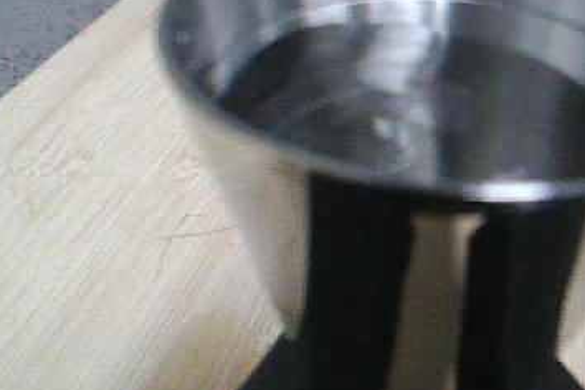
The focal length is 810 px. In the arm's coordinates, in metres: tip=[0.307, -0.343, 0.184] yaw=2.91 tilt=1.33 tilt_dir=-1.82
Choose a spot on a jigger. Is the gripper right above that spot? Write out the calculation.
Jigger: pixel (451, 113)
Going straight down, the gripper lands at: (408, 348)
Error right in the picture ≈ -0.002 m
Error up in the picture ≈ -0.007 m, ignoring height (the point only appears above the landing spot because of the viewpoint)
Picture right, in the arm's axes = (cos(yaw), sin(yaw)) = (cos(2.91), sin(2.91)) = (-0.973, 0.230)
Picture up, in the arm's axes = (-sin(yaw), cos(yaw)) = (-0.230, -0.973)
Move = error right × picture right + error up × picture up = -0.002 × (-0.973, 0.230) + (-0.007) × (-0.230, -0.973) = (0.004, 0.006) m
Goal = tip + move = (0.307, -0.343) + (0.004, 0.006) = (0.311, -0.337) m
Length of the move = √(0.004² + 0.006²) = 0.007 m
Lined up (within 0.02 m)? 0.007 < 0.02, so yes
